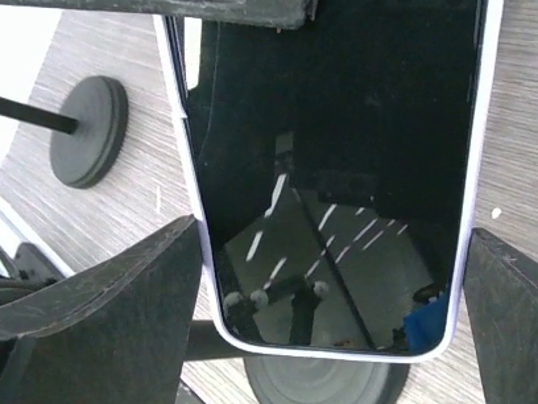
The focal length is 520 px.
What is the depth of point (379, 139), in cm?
12.3
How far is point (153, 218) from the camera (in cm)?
41.9
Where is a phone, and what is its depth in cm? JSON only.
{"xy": [331, 134], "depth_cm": 12.4}
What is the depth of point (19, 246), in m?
0.525
